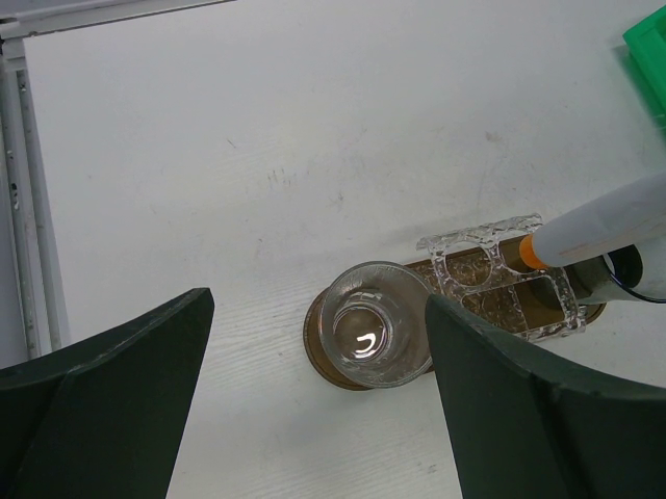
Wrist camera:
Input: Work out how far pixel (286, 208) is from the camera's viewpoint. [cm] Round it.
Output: 43 cm
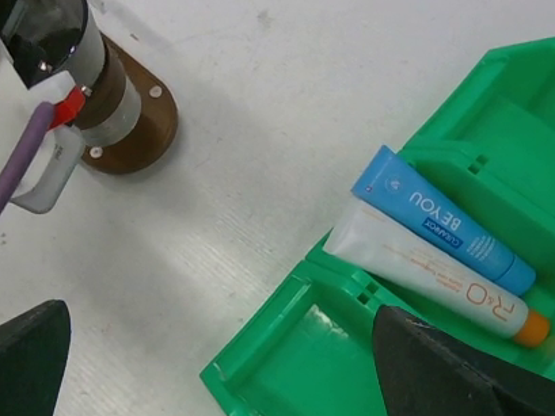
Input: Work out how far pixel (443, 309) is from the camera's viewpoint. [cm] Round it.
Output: 42 cm
